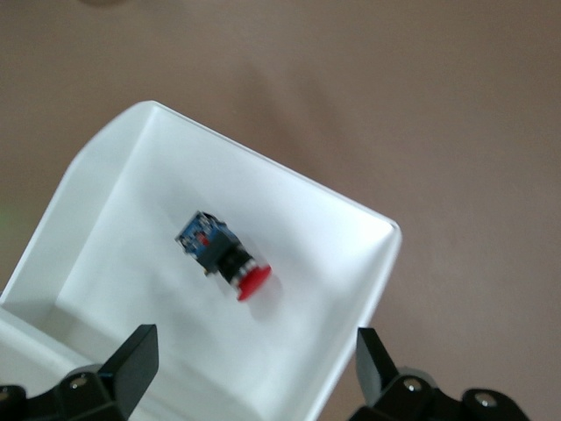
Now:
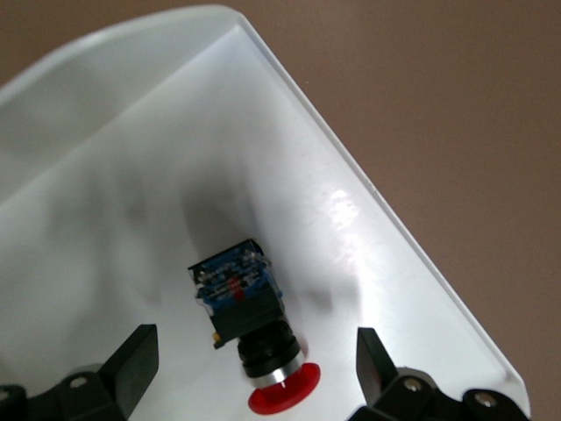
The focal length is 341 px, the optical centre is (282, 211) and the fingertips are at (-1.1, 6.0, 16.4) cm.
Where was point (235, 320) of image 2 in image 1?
[209, 255]
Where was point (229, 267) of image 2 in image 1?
[195, 230]
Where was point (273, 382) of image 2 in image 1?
[241, 276]
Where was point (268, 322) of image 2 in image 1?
[226, 248]
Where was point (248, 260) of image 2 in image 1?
[203, 222]
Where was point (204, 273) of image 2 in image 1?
[184, 239]
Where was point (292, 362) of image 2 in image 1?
[247, 262]
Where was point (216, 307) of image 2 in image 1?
[197, 253]
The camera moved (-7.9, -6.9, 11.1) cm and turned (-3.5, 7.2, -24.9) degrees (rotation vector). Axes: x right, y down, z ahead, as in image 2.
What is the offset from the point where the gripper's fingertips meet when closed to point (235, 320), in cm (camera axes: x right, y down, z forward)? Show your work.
In image 1: (209, 255)
Lens distortion: small
With the camera's turn undone = (209, 255) rotated by (3.5, -7.2, 24.9) degrees = (156, 191)
Parallax in y = 191 - 320 = -129 px
Pixels from centre = 191 - 211 = -20 px
Depth = (focal length * move down - pixels from centre * move ahead) / parallax = (341 * (-6.9) - (-20) * 11.1) / (-129) = (-2352.9 - (-222)) / (-129) = -2130.9 / (-129) = 16.5 cm
Right of the camera = (x - centre x) * depth / focal length = (235 - 282) * 16.5 / 341 = -2.3 cm
Down from the camera = (y - centre y) * depth / focal length = (320 - 211) * 16.5 / 341 = 5.3 cm
Offset = (right, down, depth) - fingertips = (-2.3, 5.3, 16.5) - (-1.1, 6.0, 16.4) = (-1.2, -0.7, 0.1) cm
Is that point where the fingertips would close? yes
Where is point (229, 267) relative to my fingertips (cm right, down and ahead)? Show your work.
In image 1: (195, 230)
Lens distortion: small
With the camera's turn undone = (195, 230) rotated by (3.5, -7.2, 24.9) degrees = (153, 161)
Parallax in y = 161 - 267 = -106 px
Pixels from centre = 161 - 211 = -50 px
Depth = (focal length * move down - pixels from centre * move ahead) / parallax = (341 * (-6.9) - (-50) * 11.1) / (-106) = (-2352.9 - (-555)) / (-106) = -1797.9 / (-106) = 17.0 cm
Right of the camera = (x - centre x) * depth / focal length = (229 - 282) * 17.0 / 341 = -2.6 cm
Down from the camera = (y - centre y) * depth / focal length = (267 - 211) * 17.0 / 341 = 2.8 cm
Offset = (right, down, depth) - fingertips = (-2.6, 2.8, 17.0) - (-1.1, 6.0, 16.4) = (-1.5, -3.2, 0.6) cm
Is that point where the fingertips would close? no
